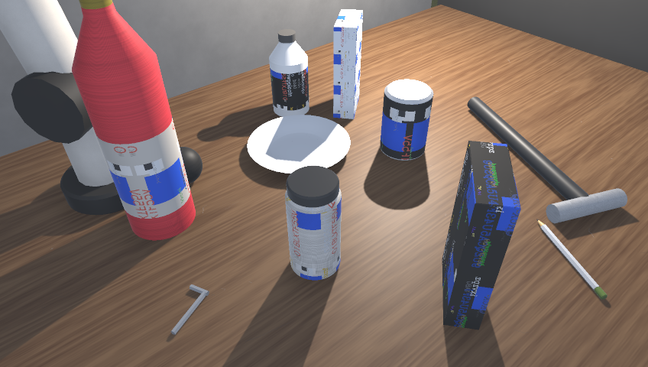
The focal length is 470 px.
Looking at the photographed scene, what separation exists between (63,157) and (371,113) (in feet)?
1.748

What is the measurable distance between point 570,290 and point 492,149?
221mm

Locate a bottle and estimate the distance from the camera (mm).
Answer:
(289, 76), 807 mm

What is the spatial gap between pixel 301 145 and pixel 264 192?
0.126 metres

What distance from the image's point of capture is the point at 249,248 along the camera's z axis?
61.2 cm

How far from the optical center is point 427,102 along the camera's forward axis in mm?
693

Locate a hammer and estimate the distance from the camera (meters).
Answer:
(550, 173), 0.693 meters

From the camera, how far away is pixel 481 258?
0.444 metres

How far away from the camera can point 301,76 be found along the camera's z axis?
0.817m

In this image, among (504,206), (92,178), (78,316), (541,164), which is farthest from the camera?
(541,164)

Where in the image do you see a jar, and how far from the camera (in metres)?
(313,222), 0.501 metres

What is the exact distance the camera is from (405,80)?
0.732m

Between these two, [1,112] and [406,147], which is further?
[1,112]

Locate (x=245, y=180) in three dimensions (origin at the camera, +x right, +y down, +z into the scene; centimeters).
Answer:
(-12.0, -0.4, 72.0)

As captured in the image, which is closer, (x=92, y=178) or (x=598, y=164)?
(x=92, y=178)

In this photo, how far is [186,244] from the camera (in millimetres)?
618

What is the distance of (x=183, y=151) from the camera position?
684 mm

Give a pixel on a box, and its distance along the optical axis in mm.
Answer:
(478,232), 425 mm

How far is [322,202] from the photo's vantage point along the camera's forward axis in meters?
0.489

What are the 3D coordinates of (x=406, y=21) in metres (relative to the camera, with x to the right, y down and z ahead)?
(0.214, -0.424, 1.223)

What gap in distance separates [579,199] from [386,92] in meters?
0.308
